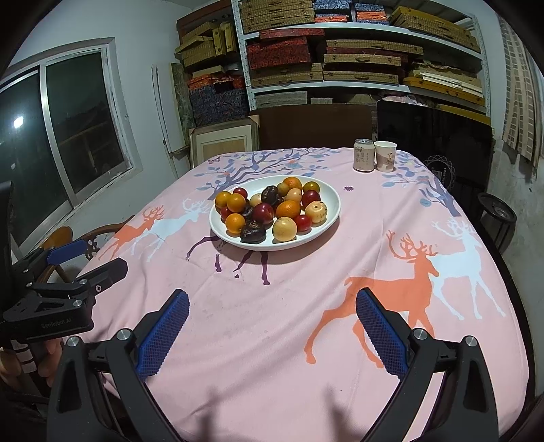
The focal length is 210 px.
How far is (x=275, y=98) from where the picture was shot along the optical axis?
1343mm

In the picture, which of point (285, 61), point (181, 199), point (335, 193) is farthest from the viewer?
point (285, 61)

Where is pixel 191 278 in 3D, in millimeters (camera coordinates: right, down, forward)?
(-134, 77, 317)

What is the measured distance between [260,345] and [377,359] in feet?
0.433

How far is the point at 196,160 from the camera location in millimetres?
1657

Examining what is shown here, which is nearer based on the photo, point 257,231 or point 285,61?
point 257,231

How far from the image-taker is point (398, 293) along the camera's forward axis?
0.238 metres

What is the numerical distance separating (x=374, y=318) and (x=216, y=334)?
20.8cm

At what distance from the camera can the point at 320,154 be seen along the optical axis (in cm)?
70.5

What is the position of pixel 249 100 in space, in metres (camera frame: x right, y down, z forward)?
(-0.187, -1.021, 1.387)

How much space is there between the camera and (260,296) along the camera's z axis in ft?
0.898

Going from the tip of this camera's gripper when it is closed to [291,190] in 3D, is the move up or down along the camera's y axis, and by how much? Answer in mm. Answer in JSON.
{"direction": "up", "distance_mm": 118}

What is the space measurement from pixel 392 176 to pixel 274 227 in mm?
410

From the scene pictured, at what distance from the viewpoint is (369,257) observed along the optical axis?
0.281m

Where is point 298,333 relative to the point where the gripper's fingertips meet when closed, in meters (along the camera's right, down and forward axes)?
(0.027, 0.078, 0.086)

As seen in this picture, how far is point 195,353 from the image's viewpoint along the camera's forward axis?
209 mm

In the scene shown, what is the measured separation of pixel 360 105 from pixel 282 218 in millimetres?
1306

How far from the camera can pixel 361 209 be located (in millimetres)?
407

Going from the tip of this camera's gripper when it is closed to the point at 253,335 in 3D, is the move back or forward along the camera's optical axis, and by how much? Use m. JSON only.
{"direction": "forward", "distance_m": 0.098}

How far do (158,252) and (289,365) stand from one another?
0.328 metres

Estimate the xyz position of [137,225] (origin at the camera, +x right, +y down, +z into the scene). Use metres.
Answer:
(-0.358, -0.016, 0.468)

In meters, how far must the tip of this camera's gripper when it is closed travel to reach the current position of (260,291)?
0.161

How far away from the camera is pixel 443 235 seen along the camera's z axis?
29.7 cm

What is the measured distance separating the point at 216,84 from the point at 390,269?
191.1cm

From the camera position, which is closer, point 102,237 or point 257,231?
point 257,231

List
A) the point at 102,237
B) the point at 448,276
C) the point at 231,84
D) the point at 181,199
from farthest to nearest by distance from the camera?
the point at 231,84 → the point at 102,237 → the point at 181,199 → the point at 448,276
